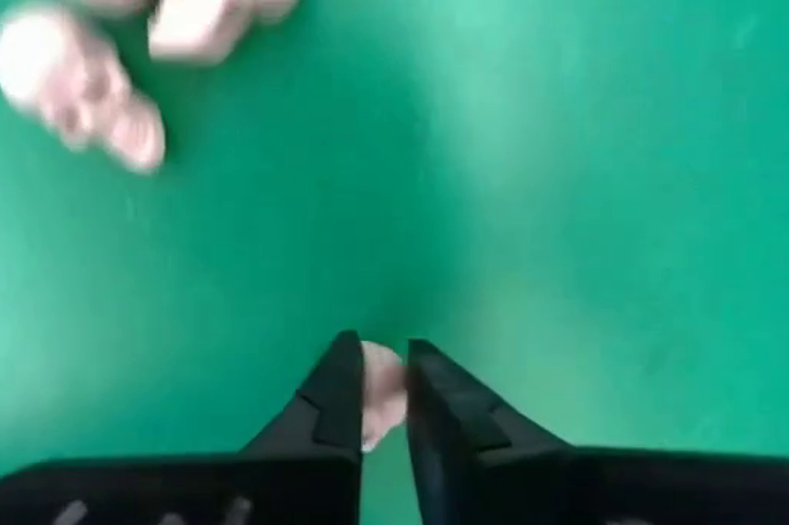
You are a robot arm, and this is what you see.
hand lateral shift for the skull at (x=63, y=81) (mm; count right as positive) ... -60
